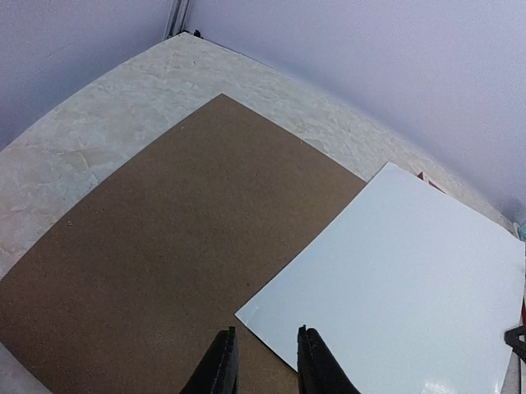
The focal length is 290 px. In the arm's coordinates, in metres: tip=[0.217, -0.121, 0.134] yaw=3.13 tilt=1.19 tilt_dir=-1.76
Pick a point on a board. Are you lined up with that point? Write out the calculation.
Board: pixel (165, 247)
Spot straight below the gripper: (199, 370)
Offset right in the picture ≈ -0.038 m
Offset up in the picture ≈ 0.100 m
Picture right, in the arm's axes = (cos(yaw), sin(yaw)) = (cos(3.13), sin(3.13)) = (-1.000, 0.012)
Picture up, in the arm's axes = (-sin(yaw), cos(yaw)) = (-0.012, -1.000)
Move = offset right * picture right + offset up * picture up = -0.038 * (-1.000, 0.012) + 0.100 * (-0.012, -1.000) = (0.037, -0.100) m
Target = tip + move = (0.217, -0.121) + (0.037, -0.100) = (0.254, -0.221) m
Distance to move = sqrt(0.037^2 + (-0.100)^2) = 0.107 m
Lined up (within 0.02 m)? 0.107 >= 0.02, so no
